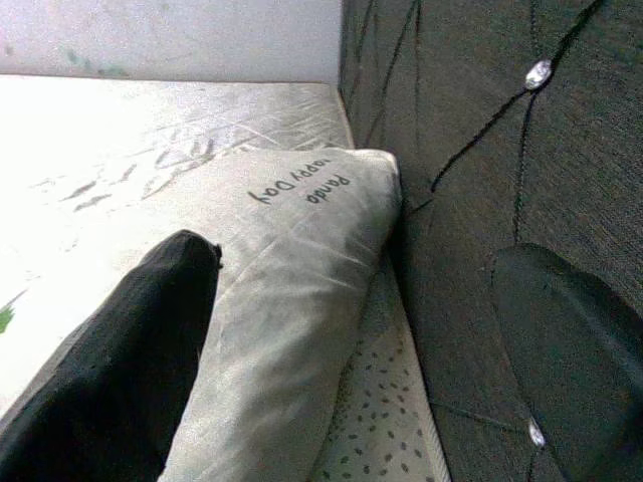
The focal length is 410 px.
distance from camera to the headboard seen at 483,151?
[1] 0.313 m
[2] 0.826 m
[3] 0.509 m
1
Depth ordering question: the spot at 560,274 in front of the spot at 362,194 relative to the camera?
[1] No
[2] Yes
2
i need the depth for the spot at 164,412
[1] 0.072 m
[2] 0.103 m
1
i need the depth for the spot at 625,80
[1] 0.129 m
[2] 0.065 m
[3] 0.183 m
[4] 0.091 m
3
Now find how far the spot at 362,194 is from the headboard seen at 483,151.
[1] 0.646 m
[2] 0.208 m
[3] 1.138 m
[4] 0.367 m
2
